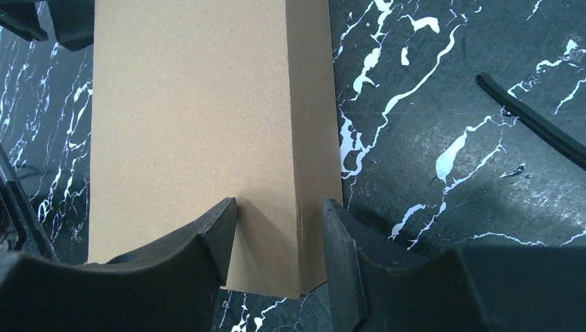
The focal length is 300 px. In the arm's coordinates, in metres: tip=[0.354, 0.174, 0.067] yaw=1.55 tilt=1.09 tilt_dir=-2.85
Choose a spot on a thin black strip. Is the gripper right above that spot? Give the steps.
Thin black strip: pixel (568, 146)
Going straight down, the gripper lands at: (277, 204)
Error right in the image ≈ 0.124 m
Error up in the image ≈ 0.024 m
Image right, in the arm's axes = (cos(yaw), sin(yaw)) = (cos(1.55), sin(1.55)) = (0.021, 1.000)
Image up, in the arm's axes = (-sin(yaw), cos(yaw)) = (-1.000, 0.021)
Move = error right × image right + error up × image up = 0.124 × (0.021, 1.000) + 0.024 × (-1.000, 0.021) = (-0.021, 0.125) m
Target = tip + move = (0.354, 0.174) + (-0.021, 0.125) = (0.333, 0.299) m
Distance to move = √((-0.021)² + 0.125²) = 0.127 m
Lined up (within 0.02 m)? 0.127 ≥ 0.02, so no
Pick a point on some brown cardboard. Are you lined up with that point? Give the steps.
Brown cardboard: pixel (214, 128)
Going straight down, the gripper lands at: (277, 204)
Error right in the image ≈ -0.033 m
Error up in the image ≈ 0.040 m
Image right, in the arm's axes = (cos(yaw), sin(yaw)) = (cos(1.55), sin(1.55)) = (0.021, 1.000)
Image up, in the arm's axes = (-sin(yaw), cos(yaw)) = (-1.000, 0.021)
Move = error right × image right + error up × image up = -0.033 × (0.021, 1.000) + 0.040 × (-1.000, 0.021) = (-0.041, -0.032) m
Target = tip + move = (0.354, 0.174) + (-0.041, -0.032) = (0.313, 0.142) m
Distance to move = √((-0.041)² + (-0.032)²) = 0.052 m
Lined up (within 0.02 m)? 0.052 ≥ 0.02, so no
